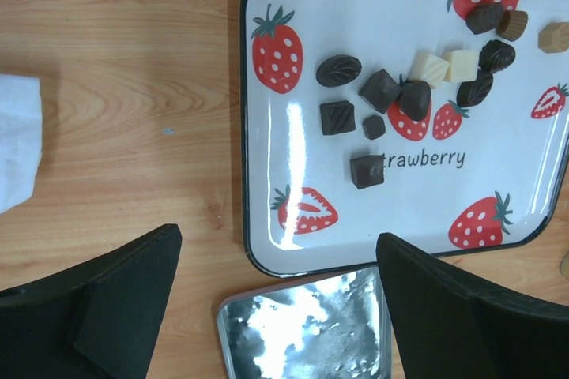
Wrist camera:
1. Project the fingertip-to-tan chocolate at column 555, row 37 vector onto the approach axis: how long is it?
23.4 cm.
2. How should I move, left or right, to get my gripper in line with the tan chocolate at column 555, row 37?
Right.
3. The tray at column 497, row 165 on the left side of the tool?
Nope.
